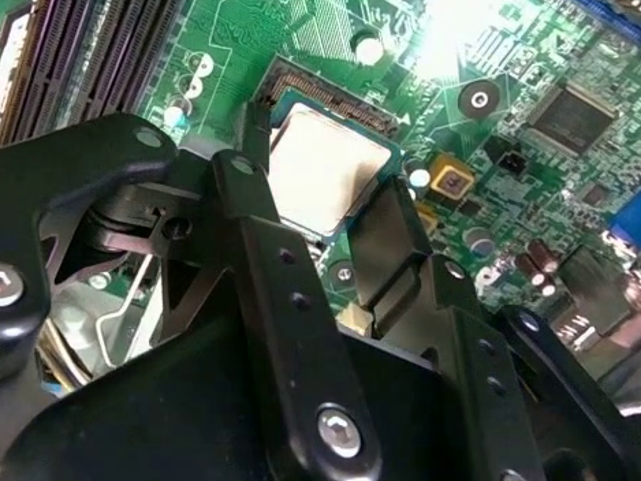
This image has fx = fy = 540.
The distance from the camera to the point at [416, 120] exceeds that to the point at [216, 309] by 3 in.
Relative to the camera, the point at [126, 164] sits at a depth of 4 in.
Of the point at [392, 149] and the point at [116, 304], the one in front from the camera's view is the point at [392, 149].
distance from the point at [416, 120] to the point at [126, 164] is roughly 4 in
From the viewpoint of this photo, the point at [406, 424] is 3 in away.
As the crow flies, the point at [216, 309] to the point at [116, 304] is 5 in.
